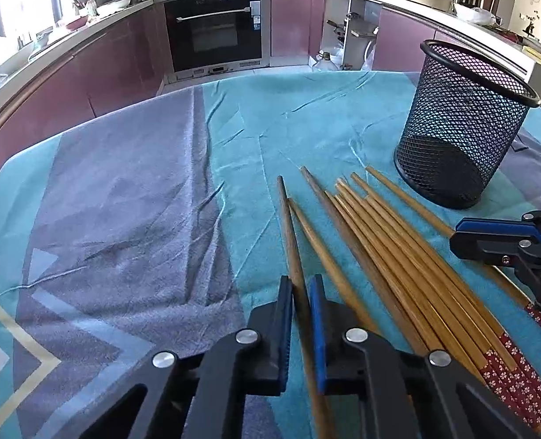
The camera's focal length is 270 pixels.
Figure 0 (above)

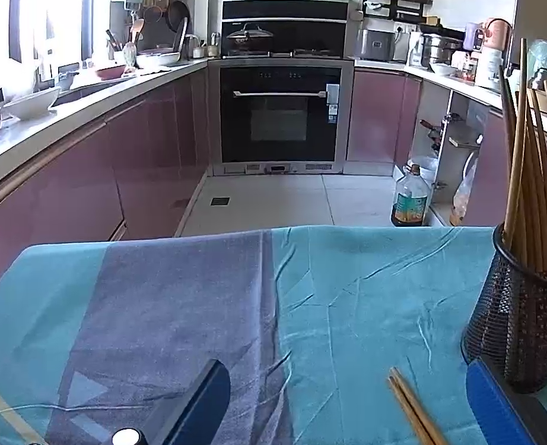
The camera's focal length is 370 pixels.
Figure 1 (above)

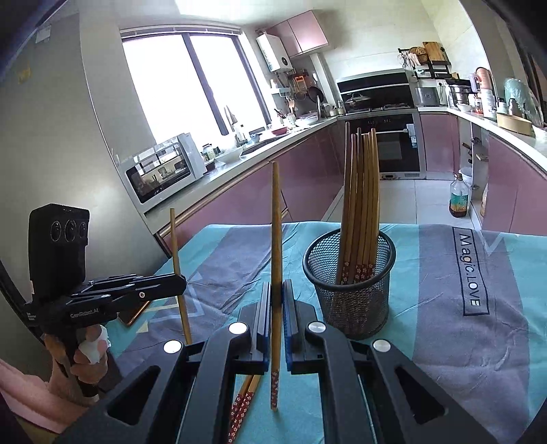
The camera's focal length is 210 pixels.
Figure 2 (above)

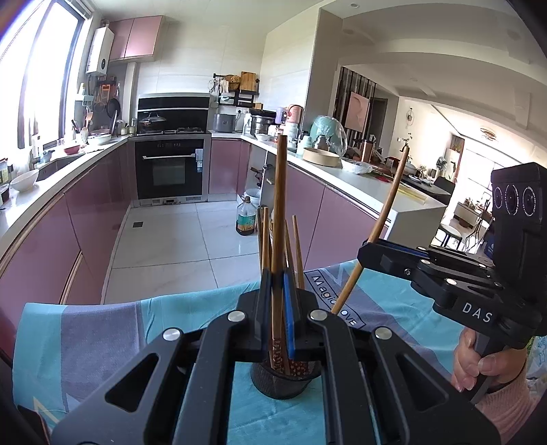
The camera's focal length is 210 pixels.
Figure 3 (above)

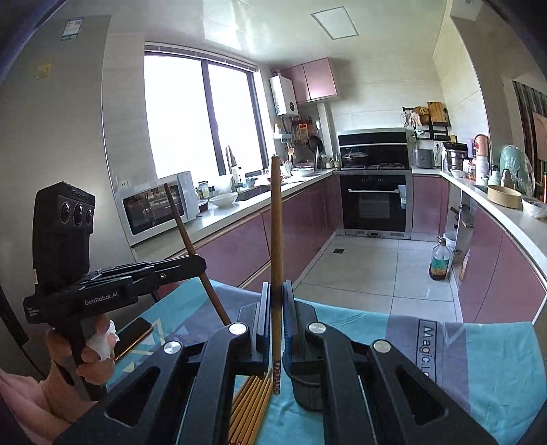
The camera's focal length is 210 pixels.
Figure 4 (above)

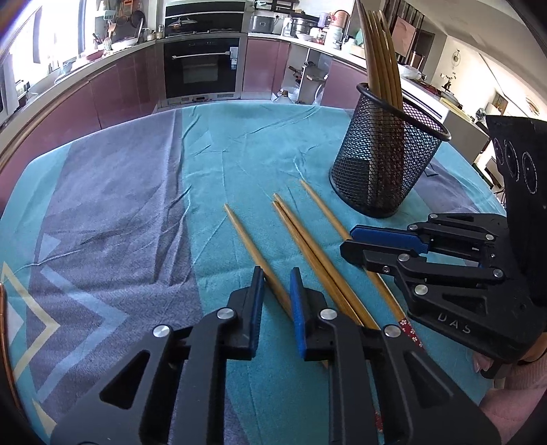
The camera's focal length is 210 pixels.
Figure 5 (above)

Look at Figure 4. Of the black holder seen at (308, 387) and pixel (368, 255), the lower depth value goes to the black holder seen at (308, 387).
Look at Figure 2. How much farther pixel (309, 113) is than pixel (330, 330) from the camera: 215.6cm.
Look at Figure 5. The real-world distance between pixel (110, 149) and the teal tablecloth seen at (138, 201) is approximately 10.8cm.
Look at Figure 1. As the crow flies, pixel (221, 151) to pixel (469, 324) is 229.6cm.
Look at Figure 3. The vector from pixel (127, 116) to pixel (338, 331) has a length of 281.6cm.
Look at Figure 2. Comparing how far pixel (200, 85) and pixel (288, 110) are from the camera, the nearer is pixel (200, 85).
